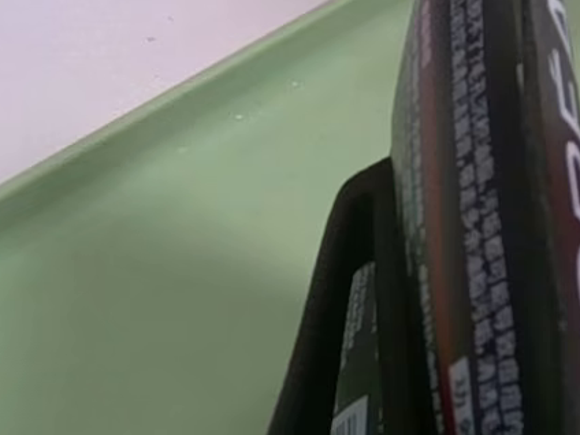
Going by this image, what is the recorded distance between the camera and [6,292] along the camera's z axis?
0.630 feet

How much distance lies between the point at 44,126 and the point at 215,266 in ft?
0.174

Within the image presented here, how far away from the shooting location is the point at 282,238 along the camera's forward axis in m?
0.199

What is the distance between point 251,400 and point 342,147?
0.206 feet

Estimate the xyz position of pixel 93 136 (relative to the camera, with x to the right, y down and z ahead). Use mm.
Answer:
(-42, -18, 199)

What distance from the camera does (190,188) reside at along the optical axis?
203 mm

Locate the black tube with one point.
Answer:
[495,208]

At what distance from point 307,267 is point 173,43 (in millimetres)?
67

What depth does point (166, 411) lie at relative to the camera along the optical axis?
0.599 feet

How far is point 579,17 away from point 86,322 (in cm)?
14.5

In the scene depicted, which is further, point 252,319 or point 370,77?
point 370,77

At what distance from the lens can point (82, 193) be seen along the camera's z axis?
0.200 m

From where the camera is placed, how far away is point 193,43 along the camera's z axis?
0.725 feet

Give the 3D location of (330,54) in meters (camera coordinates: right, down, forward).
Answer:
(0.011, -0.040, 0.219)

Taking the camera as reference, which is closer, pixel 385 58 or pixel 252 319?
pixel 252 319

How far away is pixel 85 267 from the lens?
0.195 metres

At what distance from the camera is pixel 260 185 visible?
20.4 centimetres
